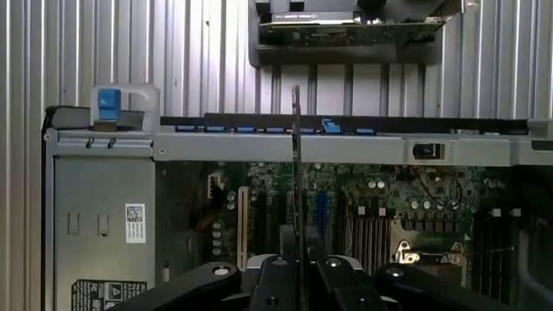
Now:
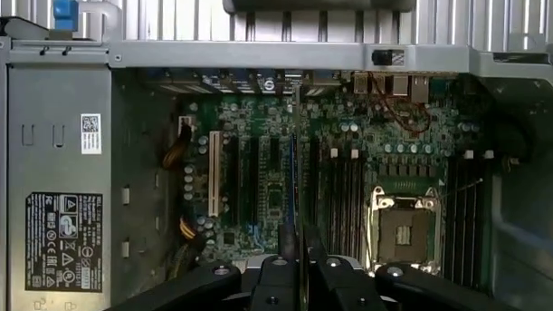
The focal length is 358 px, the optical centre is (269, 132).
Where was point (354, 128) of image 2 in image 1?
[381, 185]
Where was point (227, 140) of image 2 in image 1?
[255, 196]
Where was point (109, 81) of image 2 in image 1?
[152, 171]
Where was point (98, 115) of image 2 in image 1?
[142, 205]
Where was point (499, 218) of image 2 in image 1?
[526, 274]
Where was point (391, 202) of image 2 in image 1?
[417, 257]
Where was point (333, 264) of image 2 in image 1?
on the gripper
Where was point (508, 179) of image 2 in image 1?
[535, 238]
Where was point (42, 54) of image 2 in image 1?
[89, 147]
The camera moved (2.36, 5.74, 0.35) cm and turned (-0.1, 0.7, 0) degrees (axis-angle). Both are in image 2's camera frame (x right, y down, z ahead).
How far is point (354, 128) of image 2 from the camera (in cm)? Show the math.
Match in image 1: (381, 185)
Lens distortion: small
Without the rotation = (381, 185) rotated by (0.1, -0.7, 0) degrees = (376, 184)
Shift in y = 184 - 128 = 56 px
Pixels from centre = 184 - 132 = 52 px
Depth = (focal length * move down - pixels from centre * move ahead) / shift = (358 * 5.74 - 52 * 0.35) / 56 = (2054.92 - 18.2) / 56 = 2036.72 / 56 = 36.4 cm
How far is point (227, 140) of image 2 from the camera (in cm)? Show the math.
Match in image 1: (255, 196)
Lens distortion: small
Without the rotation = (255, 196) rotated by (0.1, -0.7, 0) degrees = (251, 195)
Shift in y = 195 - 140 = 55 px
Pixels from centre = 195 - 132 = 63 px
Depth = (focal length * move down - pixels from centre * move ahead) / shift = (358 * 5.74 - 63 * 0.35) / 55 = (2054.92 - 22.05) / 55 = 2032.87 / 55 = 37.0 cm
